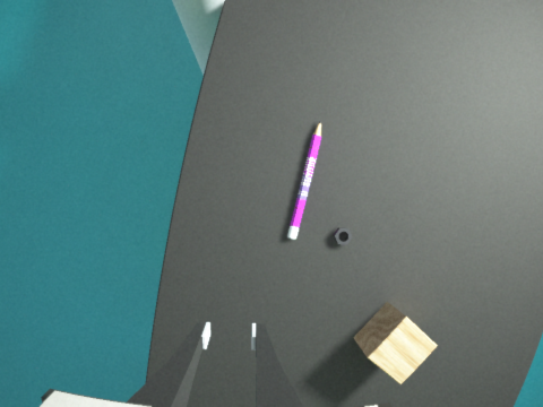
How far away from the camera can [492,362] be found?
1.207 ft

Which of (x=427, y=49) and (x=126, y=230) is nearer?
(x=427, y=49)

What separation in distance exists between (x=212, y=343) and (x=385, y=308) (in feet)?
0.609

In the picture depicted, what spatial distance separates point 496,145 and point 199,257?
1.187ft

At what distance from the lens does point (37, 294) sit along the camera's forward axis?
1.027 metres

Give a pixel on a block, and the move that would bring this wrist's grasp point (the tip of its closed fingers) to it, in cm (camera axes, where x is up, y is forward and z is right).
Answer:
[394,343], offset (-7.6, 15.5, 13.5)

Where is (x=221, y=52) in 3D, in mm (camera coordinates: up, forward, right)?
(157, 342, -51)

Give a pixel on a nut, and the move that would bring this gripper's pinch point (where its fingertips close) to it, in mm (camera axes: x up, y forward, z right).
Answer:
[347, 235], offset (23, 199, 94)

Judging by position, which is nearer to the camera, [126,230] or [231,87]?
[231,87]

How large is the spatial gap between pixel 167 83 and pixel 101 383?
1.064 m

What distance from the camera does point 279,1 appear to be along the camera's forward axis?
0.343 m

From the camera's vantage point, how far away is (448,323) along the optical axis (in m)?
0.362

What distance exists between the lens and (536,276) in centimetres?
36.8

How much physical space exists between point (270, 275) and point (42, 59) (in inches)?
47.36

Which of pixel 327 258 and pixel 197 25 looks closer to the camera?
pixel 327 258

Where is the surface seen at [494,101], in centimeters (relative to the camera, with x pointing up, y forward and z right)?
(12.4, 35.9, 27.2)

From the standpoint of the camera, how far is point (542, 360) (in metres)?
1.139

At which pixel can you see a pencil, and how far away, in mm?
(304,182), 341 mm

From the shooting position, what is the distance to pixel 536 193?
36.5cm

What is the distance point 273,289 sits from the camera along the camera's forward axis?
0.350 meters
